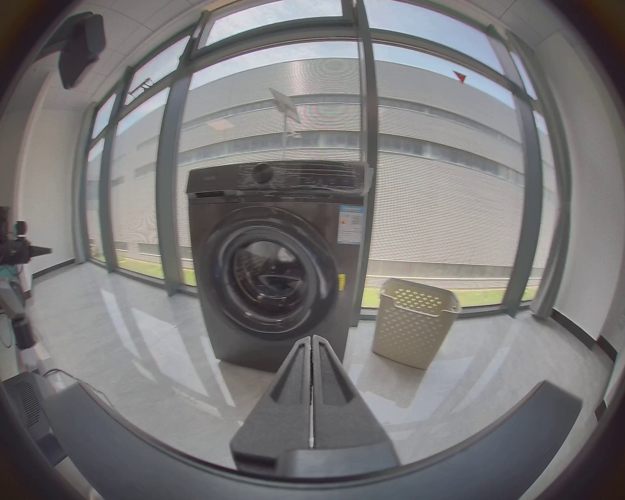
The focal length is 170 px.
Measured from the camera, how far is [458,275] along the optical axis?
3.280 ft

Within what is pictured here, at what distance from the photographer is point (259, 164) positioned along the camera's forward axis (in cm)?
45.5

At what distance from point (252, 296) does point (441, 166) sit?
1.289 metres

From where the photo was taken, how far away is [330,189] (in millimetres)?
450

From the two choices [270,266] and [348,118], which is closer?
[270,266]

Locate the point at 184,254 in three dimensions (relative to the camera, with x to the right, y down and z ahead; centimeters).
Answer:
(-110.1, 4.2, 125.2)

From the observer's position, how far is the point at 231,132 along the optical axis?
0.986 m

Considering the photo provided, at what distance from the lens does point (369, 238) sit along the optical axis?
0.879 metres

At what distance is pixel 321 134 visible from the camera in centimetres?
92.9

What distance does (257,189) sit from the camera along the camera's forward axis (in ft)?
1.530

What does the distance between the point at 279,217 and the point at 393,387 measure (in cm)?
84.0

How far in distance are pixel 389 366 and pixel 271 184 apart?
37.38 inches

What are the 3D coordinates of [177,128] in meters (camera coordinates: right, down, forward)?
(-1.124, -1.009, 0.983)

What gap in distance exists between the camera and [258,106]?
3.048 ft

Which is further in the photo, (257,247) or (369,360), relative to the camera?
(369,360)

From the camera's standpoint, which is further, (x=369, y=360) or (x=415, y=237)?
(x=415, y=237)

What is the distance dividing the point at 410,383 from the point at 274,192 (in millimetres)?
959
